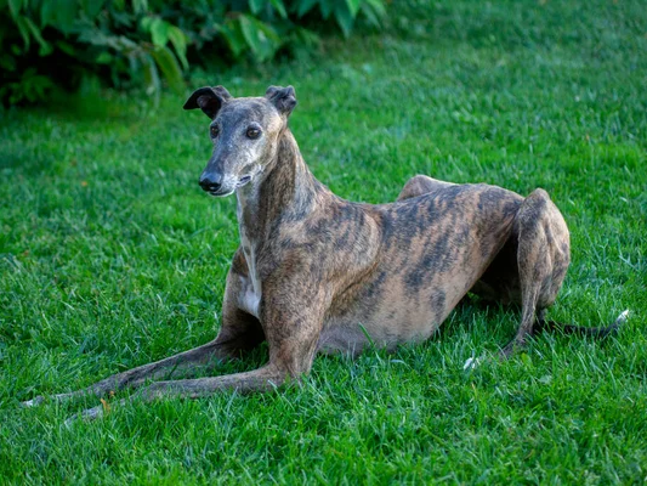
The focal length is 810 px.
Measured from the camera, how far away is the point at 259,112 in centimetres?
409

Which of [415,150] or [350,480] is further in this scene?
[415,150]

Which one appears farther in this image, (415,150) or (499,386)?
(415,150)

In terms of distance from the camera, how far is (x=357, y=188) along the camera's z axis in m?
6.84

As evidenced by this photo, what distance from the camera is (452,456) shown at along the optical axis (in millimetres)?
3486

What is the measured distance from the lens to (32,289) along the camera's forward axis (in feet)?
17.6

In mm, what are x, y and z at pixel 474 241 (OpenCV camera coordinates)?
(864, -10, 4648)

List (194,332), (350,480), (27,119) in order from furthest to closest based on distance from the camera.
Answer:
1. (27,119)
2. (194,332)
3. (350,480)

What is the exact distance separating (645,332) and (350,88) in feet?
18.9

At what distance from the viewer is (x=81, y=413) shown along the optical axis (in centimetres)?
390

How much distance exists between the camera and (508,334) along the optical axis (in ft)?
15.4

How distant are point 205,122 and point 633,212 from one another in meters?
4.72

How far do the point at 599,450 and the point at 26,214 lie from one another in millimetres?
4966

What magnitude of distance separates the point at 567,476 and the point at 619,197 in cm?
350

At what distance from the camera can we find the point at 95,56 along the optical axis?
9143mm

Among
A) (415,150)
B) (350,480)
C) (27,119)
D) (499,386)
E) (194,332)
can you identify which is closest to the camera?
(350,480)

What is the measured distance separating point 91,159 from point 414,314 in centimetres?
454

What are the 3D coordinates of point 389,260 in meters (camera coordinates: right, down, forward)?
(0.36, 0.10, 4.48)

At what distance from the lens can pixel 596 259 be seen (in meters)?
5.48

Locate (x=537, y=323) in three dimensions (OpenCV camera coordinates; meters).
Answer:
(1.24, 0.47, 4.71)

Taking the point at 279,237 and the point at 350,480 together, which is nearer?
the point at 350,480

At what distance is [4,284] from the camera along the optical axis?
540 centimetres

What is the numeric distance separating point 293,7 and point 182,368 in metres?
6.81
